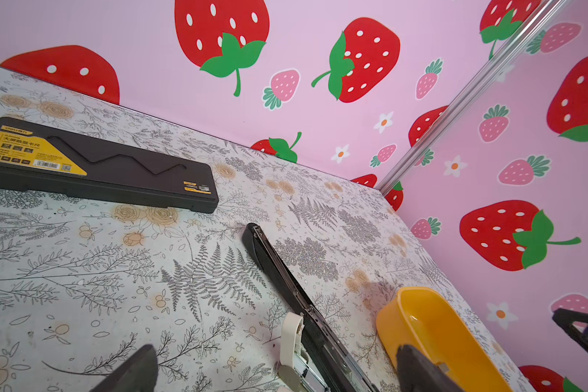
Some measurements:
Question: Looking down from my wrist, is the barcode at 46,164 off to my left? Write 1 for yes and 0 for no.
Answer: 1

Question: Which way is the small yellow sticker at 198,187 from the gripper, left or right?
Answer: The small yellow sticker at 198,187? left.

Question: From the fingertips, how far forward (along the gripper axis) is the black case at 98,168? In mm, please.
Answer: The black case at 98,168: 236 millimeters.

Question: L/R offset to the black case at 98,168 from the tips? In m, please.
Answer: Around 0.219 meters to the left.

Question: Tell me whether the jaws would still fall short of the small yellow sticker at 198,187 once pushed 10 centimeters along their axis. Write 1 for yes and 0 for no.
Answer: 1

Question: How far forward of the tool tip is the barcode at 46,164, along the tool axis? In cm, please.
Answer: About 20.6 centimeters along the axis.

